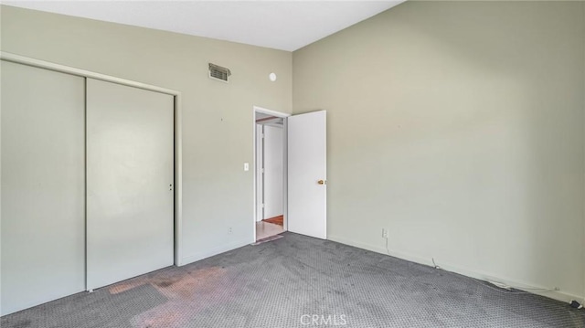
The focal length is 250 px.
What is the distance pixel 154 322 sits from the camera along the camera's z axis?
1.90 m

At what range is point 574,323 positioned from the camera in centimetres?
190

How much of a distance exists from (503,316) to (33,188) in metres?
3.99

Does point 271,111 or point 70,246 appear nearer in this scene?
point 70,246

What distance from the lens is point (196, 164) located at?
3.07 meters

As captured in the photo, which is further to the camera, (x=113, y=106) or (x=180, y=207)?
(x=180, y=207)

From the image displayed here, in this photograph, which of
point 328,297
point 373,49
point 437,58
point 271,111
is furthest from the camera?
point 271,111

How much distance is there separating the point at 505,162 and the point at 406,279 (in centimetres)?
155

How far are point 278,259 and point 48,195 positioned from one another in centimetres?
237

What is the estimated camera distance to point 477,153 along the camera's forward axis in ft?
8.58

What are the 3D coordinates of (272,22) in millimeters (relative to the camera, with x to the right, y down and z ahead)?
(-243, -1751, 3059)

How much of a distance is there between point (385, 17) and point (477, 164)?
2164 millimetres

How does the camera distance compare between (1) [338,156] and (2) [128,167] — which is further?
(1) [338,156]

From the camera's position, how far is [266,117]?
5.07m

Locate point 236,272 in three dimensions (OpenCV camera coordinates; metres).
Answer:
(-0.63, 1.21, 2.76)

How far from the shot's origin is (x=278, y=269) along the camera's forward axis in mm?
2865

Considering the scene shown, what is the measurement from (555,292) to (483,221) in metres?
0.76

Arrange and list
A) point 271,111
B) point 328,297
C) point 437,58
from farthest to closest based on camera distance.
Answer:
point 271,111 → point 437,58 → point 328,297

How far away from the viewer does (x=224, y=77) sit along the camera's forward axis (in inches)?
132

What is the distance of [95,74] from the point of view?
233cm

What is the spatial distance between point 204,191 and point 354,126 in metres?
2.26

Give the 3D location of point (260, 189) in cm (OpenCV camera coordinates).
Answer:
(-67, 55, 529)

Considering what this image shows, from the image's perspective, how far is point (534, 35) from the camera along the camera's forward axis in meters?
2.30
